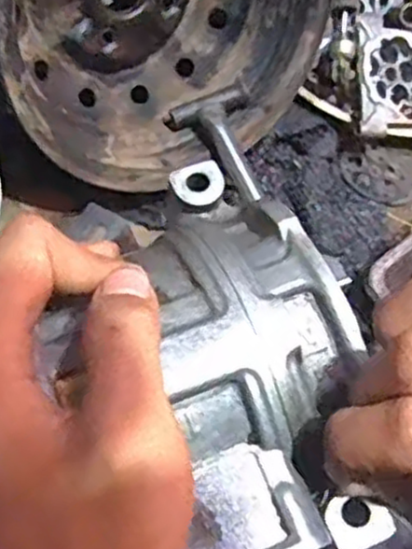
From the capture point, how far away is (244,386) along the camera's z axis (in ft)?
0.75

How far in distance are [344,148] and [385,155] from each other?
5.1 centimetres

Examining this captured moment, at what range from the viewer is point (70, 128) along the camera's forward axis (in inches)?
29.95

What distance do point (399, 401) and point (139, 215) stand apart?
2.089ft

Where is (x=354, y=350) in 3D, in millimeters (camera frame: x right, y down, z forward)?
(47, 24, 238)

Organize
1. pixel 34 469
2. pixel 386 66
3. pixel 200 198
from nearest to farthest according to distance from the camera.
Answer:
pixel 34 469
pixel 200 198
pixel 386 66

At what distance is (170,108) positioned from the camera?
82.9cm

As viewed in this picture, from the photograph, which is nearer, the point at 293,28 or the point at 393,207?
the point at 293,28

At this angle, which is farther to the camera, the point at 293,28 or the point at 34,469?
the point at 293,28

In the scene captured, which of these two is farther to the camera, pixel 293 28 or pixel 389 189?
pixel 389 189

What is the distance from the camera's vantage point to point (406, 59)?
2.820ft

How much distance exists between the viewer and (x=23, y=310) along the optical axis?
0.670 feet

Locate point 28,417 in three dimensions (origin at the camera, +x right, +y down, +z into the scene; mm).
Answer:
(-46, 37, 191)

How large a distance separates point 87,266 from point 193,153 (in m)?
0.61

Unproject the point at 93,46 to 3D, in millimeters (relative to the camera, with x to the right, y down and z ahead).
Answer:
(-123, -249, 784)

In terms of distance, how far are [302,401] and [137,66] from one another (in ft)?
2.23

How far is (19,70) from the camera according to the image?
0.65m

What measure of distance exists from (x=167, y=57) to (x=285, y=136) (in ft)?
0.56

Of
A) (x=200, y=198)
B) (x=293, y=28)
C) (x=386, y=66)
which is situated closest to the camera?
(x=200, y=198)

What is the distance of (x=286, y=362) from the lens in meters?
0.23

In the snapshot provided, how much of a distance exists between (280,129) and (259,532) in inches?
27.74

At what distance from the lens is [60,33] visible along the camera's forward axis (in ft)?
2.49

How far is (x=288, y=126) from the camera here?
87.9cm
